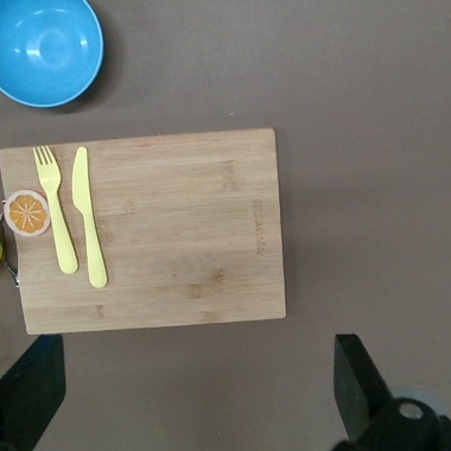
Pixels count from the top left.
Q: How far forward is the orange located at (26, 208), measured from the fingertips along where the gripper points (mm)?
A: 384 mm.
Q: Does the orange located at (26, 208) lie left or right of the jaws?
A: Left.
